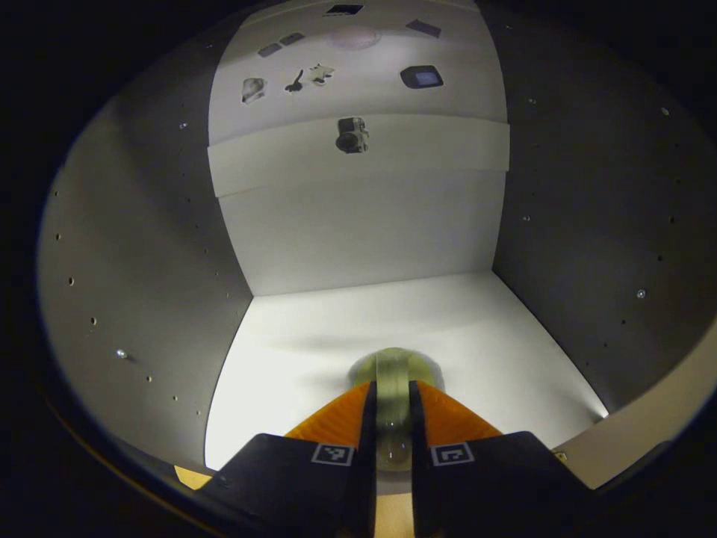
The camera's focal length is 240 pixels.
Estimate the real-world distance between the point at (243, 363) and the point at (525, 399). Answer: 11.2 inches
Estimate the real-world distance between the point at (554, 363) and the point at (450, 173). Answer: 10.5 inches
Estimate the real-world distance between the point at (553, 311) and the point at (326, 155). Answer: 12.2 inches
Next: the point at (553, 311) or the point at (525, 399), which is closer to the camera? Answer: the point at (525, 399)
